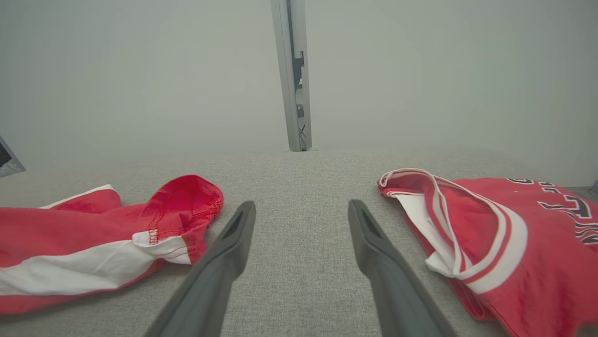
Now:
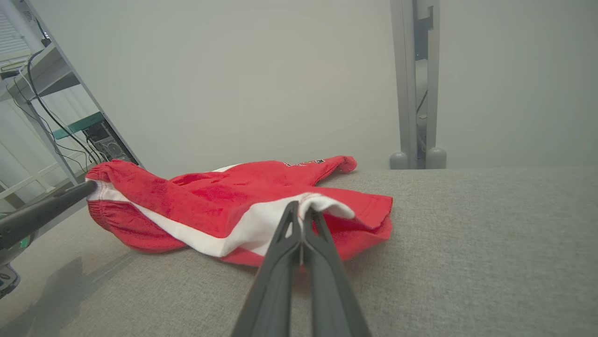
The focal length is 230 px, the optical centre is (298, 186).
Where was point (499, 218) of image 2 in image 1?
[317, 166]
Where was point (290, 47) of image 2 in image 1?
[198, 58]
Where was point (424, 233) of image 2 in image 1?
[280, 174]
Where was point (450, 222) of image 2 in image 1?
[294, 169]
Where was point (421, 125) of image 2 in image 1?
[300, 130]
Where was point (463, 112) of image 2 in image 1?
[325, 123]
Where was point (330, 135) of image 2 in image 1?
[233, 134]
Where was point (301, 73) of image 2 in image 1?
[207, 80]
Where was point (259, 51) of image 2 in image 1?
[168, 56]
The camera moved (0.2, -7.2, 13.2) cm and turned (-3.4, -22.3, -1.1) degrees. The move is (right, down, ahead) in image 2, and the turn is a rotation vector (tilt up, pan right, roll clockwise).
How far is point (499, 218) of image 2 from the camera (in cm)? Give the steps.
Match in image 1: (317, 166)
Lens distortion: too large to triangulate
Estimated depth: about 17.1 cm
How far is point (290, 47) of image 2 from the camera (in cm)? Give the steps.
Match in image 1: (198, 58)
Lens distortion: small
Without the rotation = (198, 58) rotated by (3.4, 22.3, 1.1) degrees = (294, 50)
Disparity in x = 294 - 290 = 4 px, too small to triangulate
Estimated depth: about 50.1 cm
